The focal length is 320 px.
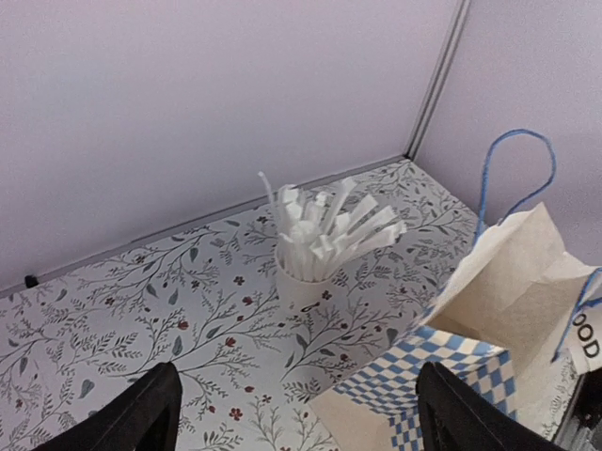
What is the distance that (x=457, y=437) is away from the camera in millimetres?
65

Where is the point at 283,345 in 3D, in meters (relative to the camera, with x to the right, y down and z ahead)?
(-0.021, 0.178, 0.435)

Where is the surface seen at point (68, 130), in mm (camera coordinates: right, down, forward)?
(-308, -121, 342)

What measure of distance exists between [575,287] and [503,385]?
0.690 feet

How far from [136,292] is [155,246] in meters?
0.096

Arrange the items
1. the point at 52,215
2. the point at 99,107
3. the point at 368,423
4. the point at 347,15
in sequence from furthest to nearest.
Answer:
the point at 347,15 > the point at 52,215 > the point at 99,107 > the point at 368,423

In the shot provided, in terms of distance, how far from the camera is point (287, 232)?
11.83 inches

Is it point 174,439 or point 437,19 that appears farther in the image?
point 437,19

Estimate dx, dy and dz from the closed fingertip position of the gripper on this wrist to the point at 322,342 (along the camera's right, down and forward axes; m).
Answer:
(0.035, 0.127, 0.354)

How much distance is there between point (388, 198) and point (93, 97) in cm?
61.6

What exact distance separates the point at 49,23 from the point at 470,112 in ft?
2.870

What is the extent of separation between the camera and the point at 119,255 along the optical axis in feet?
1.609

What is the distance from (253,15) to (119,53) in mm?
194

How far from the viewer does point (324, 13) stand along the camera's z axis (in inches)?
17.87

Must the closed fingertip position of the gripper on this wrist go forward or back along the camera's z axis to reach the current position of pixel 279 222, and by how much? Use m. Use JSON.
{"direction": "forward", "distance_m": 0.221}

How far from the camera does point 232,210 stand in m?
0.612

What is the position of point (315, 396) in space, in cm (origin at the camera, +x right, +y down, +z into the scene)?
(2.3, 23.7, 38.6)

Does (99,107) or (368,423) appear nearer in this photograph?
(368,423)

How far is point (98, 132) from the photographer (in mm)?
373

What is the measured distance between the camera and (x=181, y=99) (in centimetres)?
42.2

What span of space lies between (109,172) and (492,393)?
0.527m

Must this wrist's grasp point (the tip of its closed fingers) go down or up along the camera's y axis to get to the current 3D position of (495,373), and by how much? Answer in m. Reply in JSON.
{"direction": "down", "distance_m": 0.055}

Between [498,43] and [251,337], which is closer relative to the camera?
[251,337]

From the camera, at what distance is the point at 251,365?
406 mm

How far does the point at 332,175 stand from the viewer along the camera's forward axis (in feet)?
2.472

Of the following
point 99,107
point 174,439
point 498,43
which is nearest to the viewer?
point 174,439

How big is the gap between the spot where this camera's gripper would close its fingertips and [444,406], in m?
0.046
